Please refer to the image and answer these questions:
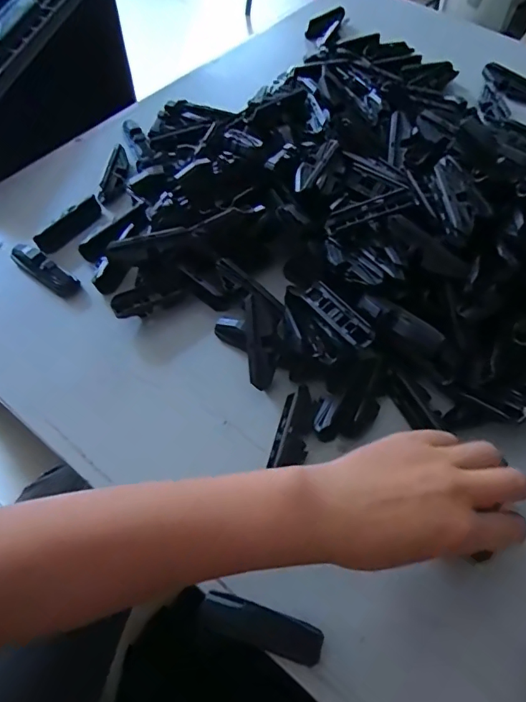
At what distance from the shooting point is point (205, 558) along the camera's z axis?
25.7 cm

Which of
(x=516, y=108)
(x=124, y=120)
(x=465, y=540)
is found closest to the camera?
(x=465, y=540)

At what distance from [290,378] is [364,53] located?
0.480 meters

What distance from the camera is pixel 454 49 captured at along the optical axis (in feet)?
2.161

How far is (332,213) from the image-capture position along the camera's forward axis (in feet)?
1.362

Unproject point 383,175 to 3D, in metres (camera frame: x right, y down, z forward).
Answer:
(0.107, -0.155, 0.440)

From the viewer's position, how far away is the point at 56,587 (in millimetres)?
226

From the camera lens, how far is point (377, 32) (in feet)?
2.182

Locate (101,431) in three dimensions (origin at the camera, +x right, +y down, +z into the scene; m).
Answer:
(-0.199, 0.100, 0.613)

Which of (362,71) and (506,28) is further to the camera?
(506,28)

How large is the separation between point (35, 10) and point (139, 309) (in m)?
0.434

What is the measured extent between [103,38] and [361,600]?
77.5 centimetres

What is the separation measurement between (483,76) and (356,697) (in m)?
0.684

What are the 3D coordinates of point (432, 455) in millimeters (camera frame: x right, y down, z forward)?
(96, 59, 282)

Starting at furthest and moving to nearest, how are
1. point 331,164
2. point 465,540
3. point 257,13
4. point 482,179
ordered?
point 257,13, point 331,164, point 482,179, point 465,540

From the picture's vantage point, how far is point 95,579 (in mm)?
237

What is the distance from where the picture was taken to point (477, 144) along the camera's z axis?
42.0cm

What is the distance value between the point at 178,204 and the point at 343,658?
0.371 m

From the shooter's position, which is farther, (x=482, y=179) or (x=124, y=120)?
(x=124, y=120)

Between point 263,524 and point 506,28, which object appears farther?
point 506,28

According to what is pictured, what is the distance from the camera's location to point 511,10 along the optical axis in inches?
66.98

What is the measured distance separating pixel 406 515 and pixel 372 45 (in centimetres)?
61.9

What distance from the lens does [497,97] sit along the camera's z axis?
589 mm
